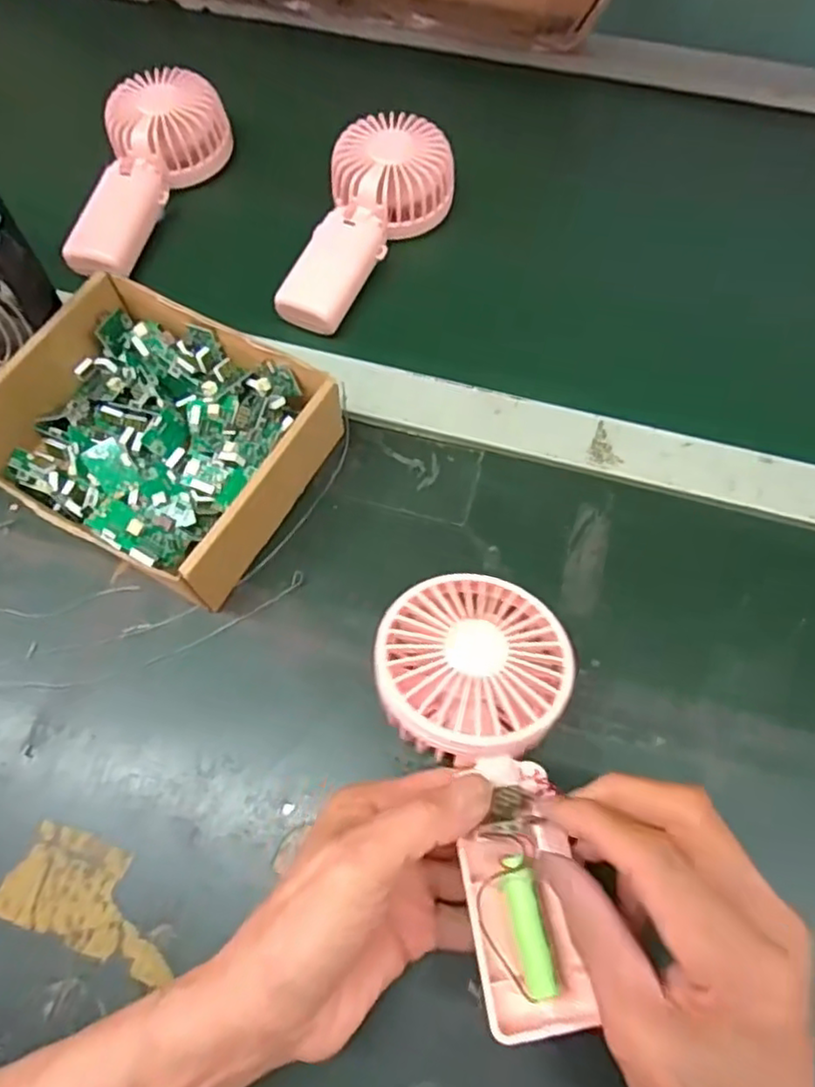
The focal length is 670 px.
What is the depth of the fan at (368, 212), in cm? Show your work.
Endpoints: (417, 115), (328, 337)
Physical span ~ 16.5 cm
Span in pixels = sqrt((417 - 328)**2 + (337 - 115)**2) = 239 px
Distance = focal length * physical span / span in pixels = 670 * 16.5 / 239 = 46.3 cm
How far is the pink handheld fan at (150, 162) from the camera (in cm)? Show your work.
Endpoints: (186, 68), (124, 277)
Physical span ~ 15.8 cm
Span in pixels = sqrt((186 - 124)**2 + (277 - 68)**2) = 218 px
Distance = focal length * physical span / span in pixels = 670 * 15.8 / 218 = 48.6 cm
